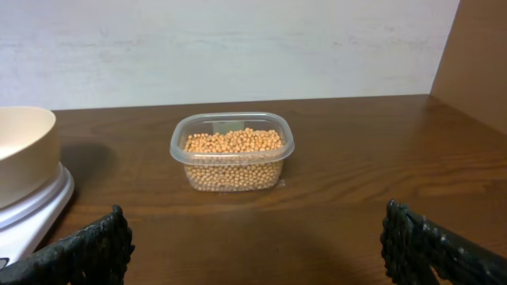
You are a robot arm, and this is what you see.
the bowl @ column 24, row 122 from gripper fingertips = 39.2 cm
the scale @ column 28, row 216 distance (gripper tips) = 31.3 cm
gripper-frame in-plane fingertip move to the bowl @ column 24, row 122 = left: 30.3 cm, then down: 4.6 cm
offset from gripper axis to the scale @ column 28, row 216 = left: 24.7 cm, then down: 12.2 cm
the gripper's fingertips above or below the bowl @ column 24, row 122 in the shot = below
